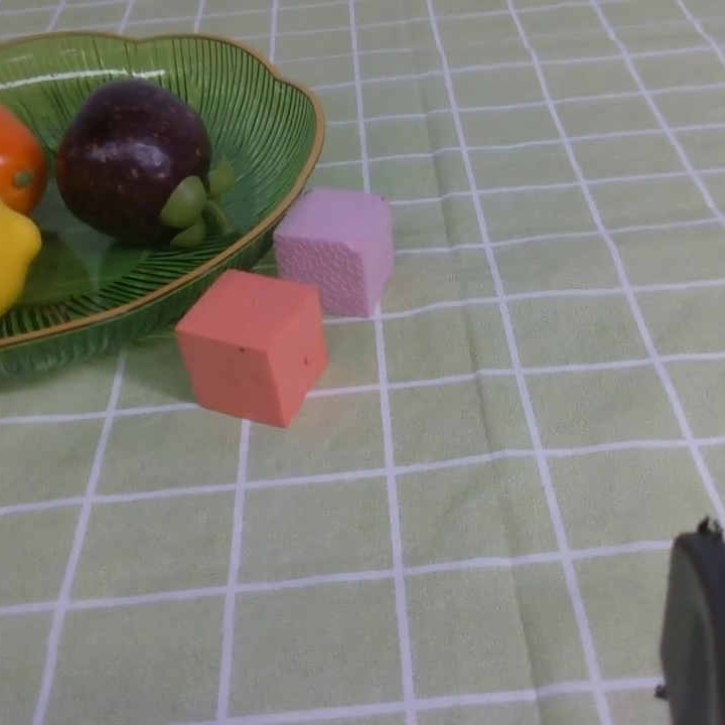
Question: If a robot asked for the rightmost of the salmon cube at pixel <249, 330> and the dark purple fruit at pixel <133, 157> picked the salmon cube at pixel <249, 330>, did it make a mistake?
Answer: no

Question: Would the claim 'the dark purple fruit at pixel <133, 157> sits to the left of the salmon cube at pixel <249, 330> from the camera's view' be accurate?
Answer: yes

